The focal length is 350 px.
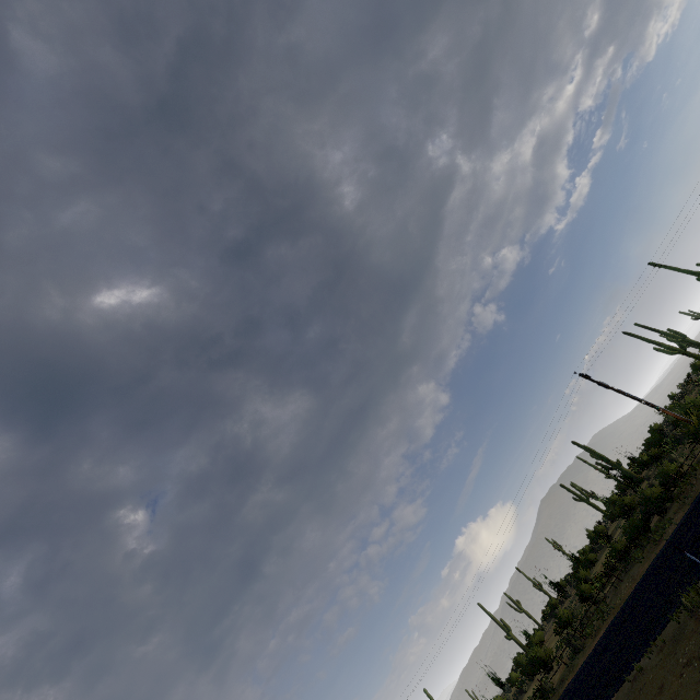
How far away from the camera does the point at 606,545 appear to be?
4303 centimetres

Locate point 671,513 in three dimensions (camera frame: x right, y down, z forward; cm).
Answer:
(1948, 992, 2123)

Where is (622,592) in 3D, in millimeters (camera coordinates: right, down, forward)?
(17238, 15304, 22109)

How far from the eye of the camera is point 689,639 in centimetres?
1098

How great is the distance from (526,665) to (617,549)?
2478cm

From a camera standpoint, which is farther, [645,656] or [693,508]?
[693,508]

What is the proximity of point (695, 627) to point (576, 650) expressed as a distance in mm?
17359

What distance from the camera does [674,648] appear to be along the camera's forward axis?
1155 centimetres

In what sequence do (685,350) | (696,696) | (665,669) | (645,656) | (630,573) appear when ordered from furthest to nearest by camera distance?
(685,350), (630,573), (645,656), (665,669), (696,696)

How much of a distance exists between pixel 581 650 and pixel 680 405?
76.2ft

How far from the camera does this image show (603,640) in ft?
65.7

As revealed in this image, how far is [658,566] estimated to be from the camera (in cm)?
1792

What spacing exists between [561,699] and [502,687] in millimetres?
56360

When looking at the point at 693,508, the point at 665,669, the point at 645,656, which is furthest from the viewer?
the point at 693,508

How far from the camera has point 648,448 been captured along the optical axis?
53.4 metres

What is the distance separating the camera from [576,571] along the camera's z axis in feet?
180

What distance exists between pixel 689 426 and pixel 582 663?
16551 millimetres

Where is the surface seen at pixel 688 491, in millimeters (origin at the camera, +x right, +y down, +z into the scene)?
(20009, 8372, 20688)

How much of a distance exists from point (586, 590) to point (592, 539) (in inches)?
1235

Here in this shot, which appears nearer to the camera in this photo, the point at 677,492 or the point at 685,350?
the point at 677,492

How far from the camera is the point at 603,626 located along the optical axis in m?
22.1

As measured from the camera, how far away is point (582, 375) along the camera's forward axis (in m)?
27.2

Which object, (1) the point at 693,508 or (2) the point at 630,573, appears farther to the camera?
(2) the point at 630,573
